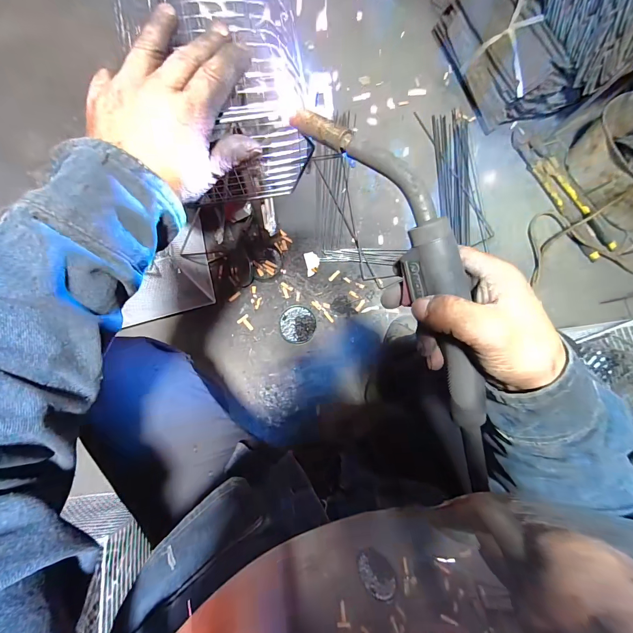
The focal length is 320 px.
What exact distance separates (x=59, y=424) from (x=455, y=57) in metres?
1.190

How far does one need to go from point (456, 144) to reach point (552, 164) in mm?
266

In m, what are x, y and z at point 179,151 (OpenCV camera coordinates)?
(-0.093, -0.112, 0.216)

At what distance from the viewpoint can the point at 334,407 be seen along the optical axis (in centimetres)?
78.7

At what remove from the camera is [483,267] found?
0.217 m

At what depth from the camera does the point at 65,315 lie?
7.40 inches

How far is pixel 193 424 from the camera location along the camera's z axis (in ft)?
1.306

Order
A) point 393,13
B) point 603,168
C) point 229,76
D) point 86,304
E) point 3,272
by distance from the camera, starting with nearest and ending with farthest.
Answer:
point 3,272 → point 86,304 → point 229,76 → point 603,168 → point 393,13

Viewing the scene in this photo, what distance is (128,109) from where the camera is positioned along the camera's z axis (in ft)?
0.668

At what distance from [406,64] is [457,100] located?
18.5 centimetres

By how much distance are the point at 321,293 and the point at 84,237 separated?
66.9 cm

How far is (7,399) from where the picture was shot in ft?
0.533

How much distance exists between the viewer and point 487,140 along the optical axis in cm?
91.3

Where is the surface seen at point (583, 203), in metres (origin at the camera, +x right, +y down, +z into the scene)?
(0.737, -0.312, 0.873)

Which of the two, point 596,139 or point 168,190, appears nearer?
point 168,190

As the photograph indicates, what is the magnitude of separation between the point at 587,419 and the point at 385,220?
0.743 m

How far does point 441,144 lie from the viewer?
0.918 metres

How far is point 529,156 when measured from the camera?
90.1cm

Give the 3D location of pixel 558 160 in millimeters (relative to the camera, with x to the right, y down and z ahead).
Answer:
(690, -445, 899)

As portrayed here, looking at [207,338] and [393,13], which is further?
[393,13]

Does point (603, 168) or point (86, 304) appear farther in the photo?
point (603, 168)

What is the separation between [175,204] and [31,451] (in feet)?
0.582

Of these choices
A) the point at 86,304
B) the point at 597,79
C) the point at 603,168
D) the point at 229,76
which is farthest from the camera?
the point at 603,168
